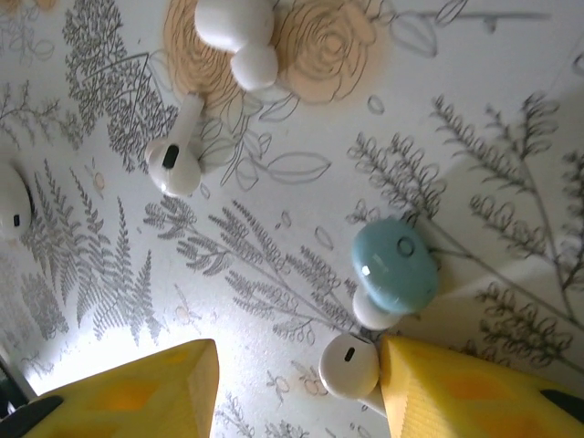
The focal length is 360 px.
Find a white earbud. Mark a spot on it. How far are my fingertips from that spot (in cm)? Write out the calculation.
Where the fingertips would meet: at (299, 354), depth ≈ 9.3 cm
White earbud: at (349, 365), depth ≈ 9.4 cm
Forward = object depth - fingertip depth = 9.4 - 9.3 = 0.1 cm
Right of the fingertips ≈ 1.3 cm
Down from the fingertips ≈ 0.3 cm
Straight-line distance = sqrt(forward^2 + right^2 + down^2) = sqrt(0.1^2 + 1.3^2 + 0.3^2) = 1.3 cm
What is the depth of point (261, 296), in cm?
11.8
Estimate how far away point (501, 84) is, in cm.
6.7
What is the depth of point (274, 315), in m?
0.116
